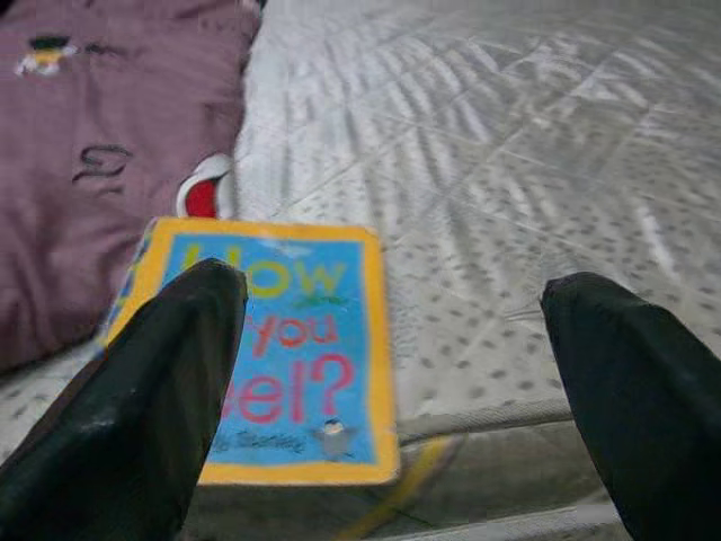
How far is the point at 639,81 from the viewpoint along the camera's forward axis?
1.914 ft

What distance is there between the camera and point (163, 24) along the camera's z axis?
664 mm

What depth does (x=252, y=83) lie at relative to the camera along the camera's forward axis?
58.3 centimetres

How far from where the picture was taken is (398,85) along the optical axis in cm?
58.0

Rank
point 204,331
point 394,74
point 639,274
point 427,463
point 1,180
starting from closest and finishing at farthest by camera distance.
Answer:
point 204,331, point 427,463, point 1,180, point 639,274, point 394,74

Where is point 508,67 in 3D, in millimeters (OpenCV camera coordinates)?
(200, -270, 622)

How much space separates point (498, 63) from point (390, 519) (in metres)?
0.59

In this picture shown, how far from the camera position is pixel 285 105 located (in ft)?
1.76

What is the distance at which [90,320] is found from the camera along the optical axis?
0.29 metres

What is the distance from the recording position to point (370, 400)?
9.81 inches

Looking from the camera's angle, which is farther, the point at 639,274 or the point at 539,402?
the point at 639,274

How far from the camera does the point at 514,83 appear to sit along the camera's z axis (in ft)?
1.91

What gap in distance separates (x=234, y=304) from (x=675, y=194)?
437 mm

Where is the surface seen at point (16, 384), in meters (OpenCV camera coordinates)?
(-0.204, 0.071, 0.270)

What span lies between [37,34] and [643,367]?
2.874ft

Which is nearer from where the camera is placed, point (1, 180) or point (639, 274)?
point (1, 180)

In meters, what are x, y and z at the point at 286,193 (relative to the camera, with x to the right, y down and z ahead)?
(-0.068, -0.065, 0.411)

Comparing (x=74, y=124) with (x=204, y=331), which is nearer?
(x=204, y=331)

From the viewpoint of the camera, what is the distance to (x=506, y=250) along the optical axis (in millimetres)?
352

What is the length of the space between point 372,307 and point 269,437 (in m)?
0.10

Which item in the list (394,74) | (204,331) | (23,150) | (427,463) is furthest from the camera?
(394,74)

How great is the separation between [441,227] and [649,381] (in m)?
0.31

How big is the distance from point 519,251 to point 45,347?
32.7 cm
